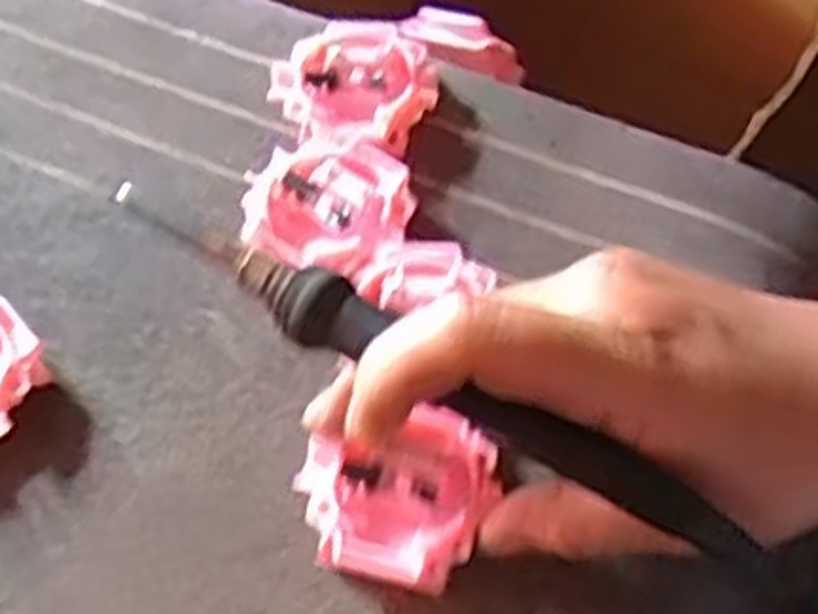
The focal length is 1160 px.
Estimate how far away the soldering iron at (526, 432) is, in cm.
29.1
